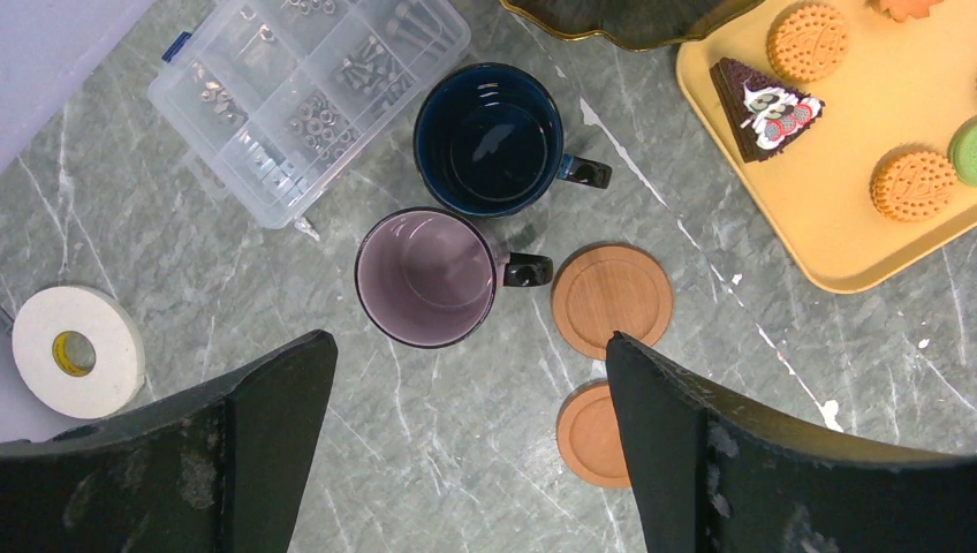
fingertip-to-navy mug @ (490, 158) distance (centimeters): 24.8
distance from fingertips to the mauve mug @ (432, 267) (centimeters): 24.4
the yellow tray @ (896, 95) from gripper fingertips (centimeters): 36.8
